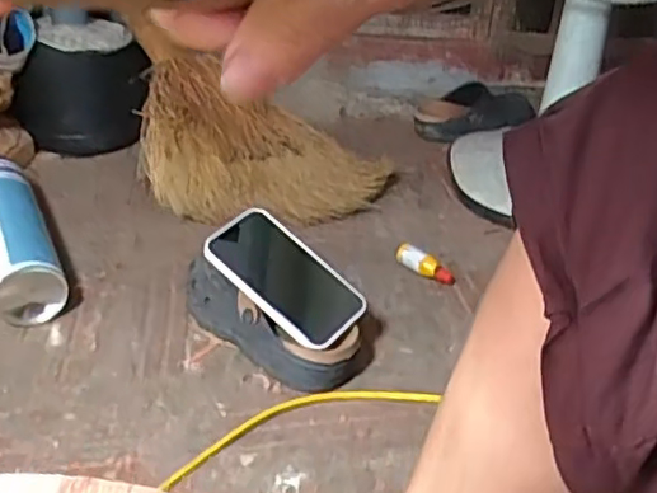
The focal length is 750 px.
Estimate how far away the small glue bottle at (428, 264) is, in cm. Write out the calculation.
Edge pixels: (396, 249), (455, 280)
Real size parallel to the image plane ≈ 7.6 cm
Size in pixels = √((455 - 396)² + (280 - 249)²) = 67 px
Depth = focal length × real size / size in pixels = 750 × 7.6 / 67 = 85.1 cm
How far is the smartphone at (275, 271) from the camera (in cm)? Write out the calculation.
Edge pixels: (226, 224), (346, 333)
Real size parallel to the image plane ≈ 14.9 cm
Size in pixels = √((346 - 226)² + (333 - 224)²) = 162 px
Depth = focal length × real size / size in pixels = 750 × 14.9 / 162 = 69.0 cm
